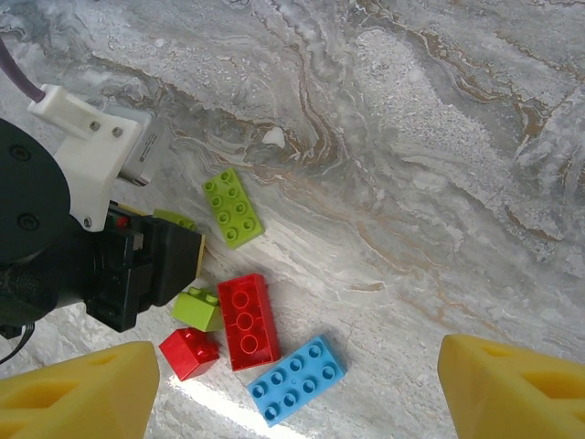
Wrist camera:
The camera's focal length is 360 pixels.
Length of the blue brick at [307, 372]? Around 6.5 cm
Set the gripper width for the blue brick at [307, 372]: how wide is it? Around 3.1 cm
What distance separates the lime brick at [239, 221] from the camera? Around 29.1 cm
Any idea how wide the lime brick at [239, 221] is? Around 3.1 cm
